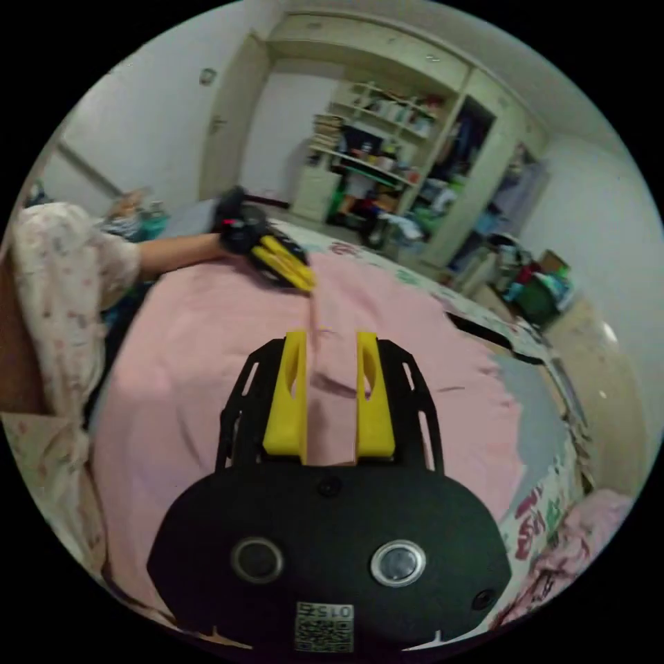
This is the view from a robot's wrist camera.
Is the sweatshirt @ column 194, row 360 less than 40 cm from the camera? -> Yes
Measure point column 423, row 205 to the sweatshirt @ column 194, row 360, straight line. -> 305 cm
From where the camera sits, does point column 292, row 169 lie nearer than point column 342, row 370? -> No
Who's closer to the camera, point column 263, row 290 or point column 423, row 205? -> Point column 263, row 290
